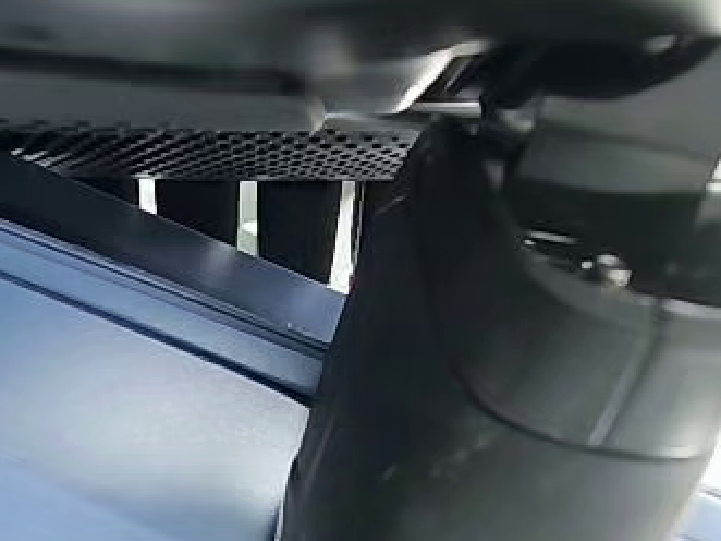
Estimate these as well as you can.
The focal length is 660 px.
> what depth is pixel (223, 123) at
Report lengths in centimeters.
In this image, the depth of pixel (223, 123) is roughly 6.3 centimeters.
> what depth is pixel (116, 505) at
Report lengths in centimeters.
In this image, the depth of pixel (116, 505) is roughly 11.3 centimeters.
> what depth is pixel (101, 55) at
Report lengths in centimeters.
In this image, the depth of pixel (101, 55) is roughly 5.3 centimeters.
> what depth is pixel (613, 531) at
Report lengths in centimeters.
In this image, the depth of pixel (613, 531) is roughly 6.8 centimeters.
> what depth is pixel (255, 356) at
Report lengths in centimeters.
In this image, the depth of pixel (255, 356) is roughly 9.6 centimeters.
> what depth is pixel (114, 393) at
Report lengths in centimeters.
In this image, the depth of pixel (114, 393) is roughly 9.8 centimeters.
